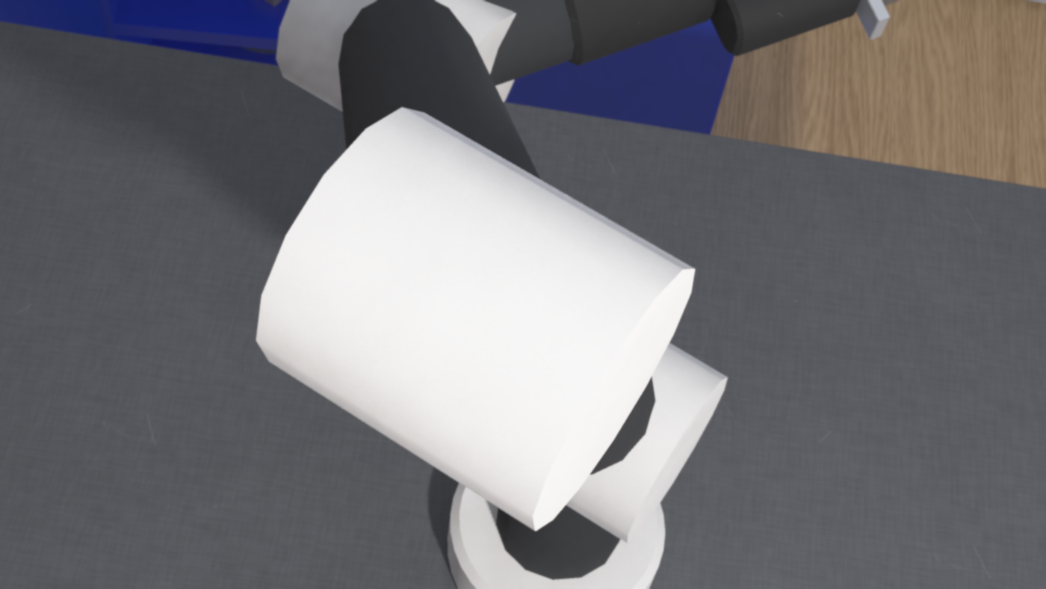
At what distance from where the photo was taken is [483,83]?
545 millimetres

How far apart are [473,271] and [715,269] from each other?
0.501 m

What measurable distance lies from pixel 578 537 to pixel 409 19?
0.230 meters

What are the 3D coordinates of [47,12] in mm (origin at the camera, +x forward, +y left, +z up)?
(1481, 444, 263)

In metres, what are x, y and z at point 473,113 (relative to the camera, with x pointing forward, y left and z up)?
(0.488, 0.015, 0.056)

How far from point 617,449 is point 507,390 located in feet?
0.666

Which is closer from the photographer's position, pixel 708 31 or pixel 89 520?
pixel 89 520

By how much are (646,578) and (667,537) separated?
0.051 m

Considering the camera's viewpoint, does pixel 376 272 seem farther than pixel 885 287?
No

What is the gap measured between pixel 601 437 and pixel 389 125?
0.097m

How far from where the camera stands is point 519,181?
1.283 ft

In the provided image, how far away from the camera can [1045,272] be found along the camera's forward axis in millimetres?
875

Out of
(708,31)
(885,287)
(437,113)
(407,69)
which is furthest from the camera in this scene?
(708,31)

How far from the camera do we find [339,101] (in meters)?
0.697

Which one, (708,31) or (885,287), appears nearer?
(885,287)

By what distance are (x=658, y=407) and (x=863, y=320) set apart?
28.4 cm

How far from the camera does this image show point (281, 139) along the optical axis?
2.877ft

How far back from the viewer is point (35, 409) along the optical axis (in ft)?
2.553

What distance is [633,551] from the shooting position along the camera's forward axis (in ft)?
2.392

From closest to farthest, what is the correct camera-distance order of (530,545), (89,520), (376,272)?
(376,272) → (530,545) → (89,520)

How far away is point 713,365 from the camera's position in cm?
82.5

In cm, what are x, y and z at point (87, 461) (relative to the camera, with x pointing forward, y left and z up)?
(76.6, 21.0, -8.1)

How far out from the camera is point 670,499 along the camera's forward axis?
30.82 inches
